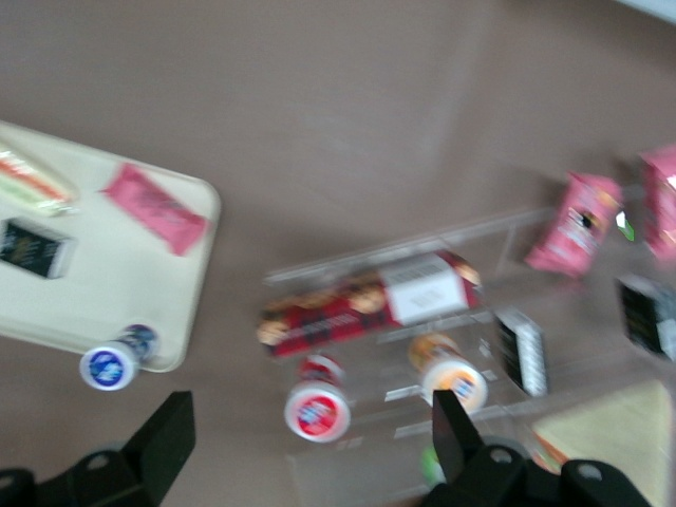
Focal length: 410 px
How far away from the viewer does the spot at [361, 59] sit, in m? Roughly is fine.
That's 0.50 m.
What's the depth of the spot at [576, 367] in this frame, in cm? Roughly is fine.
That's 57 cm.
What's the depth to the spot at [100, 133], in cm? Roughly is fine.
Maybe 50 cm.
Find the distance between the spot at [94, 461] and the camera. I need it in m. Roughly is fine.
About 0.10 m.
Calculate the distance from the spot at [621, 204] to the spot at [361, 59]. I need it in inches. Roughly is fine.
About 15 in apart.
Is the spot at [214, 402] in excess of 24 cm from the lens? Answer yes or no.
yes
